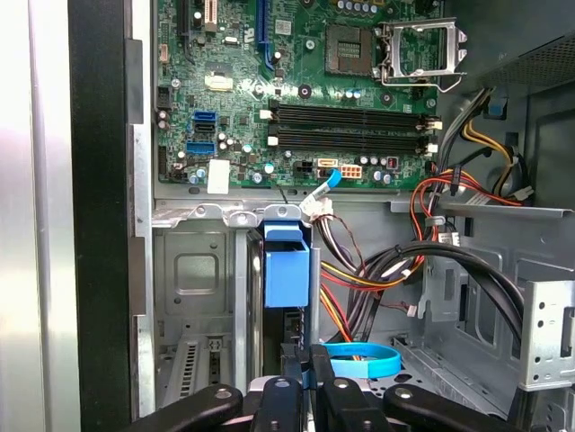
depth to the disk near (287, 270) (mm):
167
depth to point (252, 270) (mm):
174
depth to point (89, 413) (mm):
139
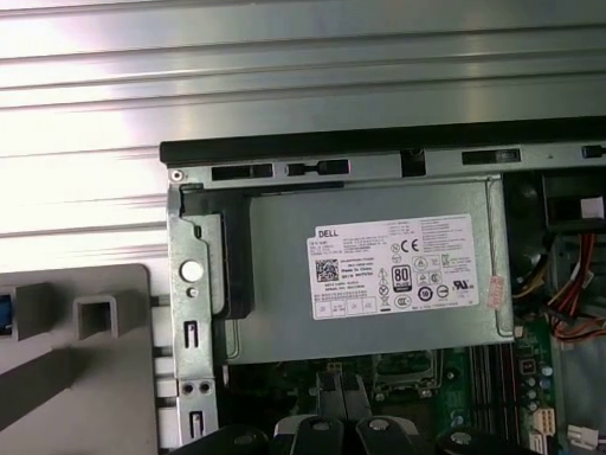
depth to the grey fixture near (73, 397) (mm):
366
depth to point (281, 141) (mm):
206
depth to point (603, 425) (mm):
373
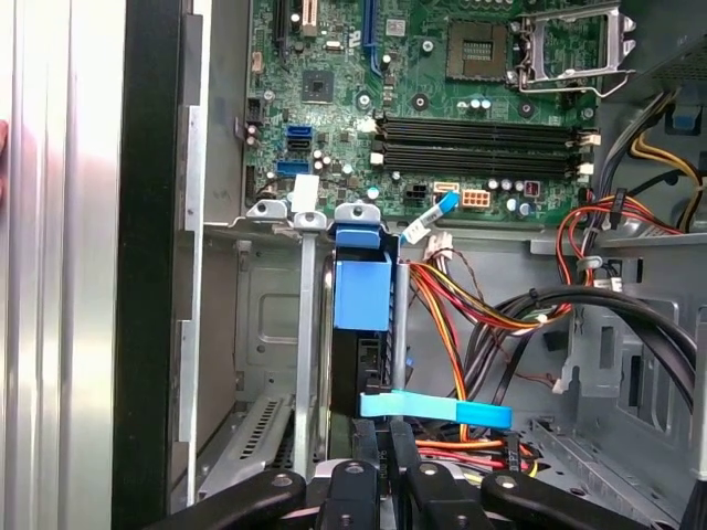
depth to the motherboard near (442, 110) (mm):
309
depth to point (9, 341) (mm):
325
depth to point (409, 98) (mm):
308
